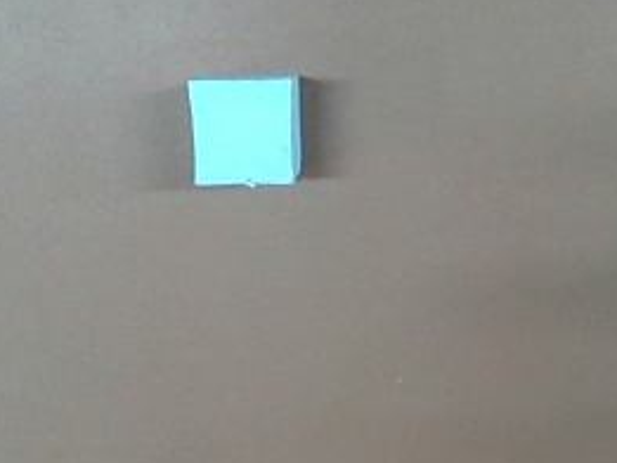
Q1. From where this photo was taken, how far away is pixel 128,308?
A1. The depth is 612 millimetres.

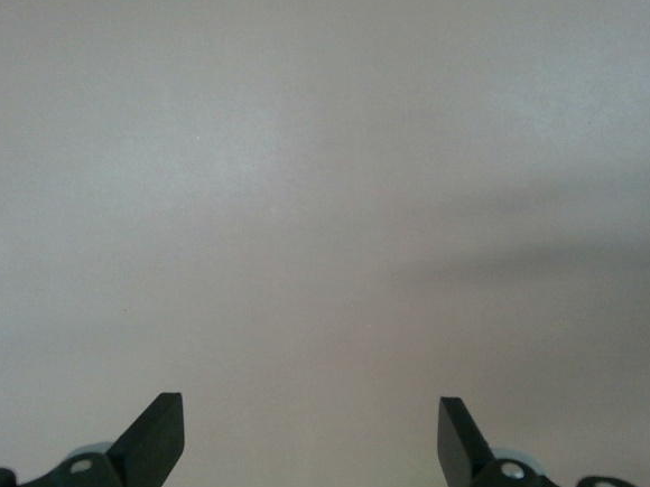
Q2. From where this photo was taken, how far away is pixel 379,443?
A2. The depth is 638 millimetres.

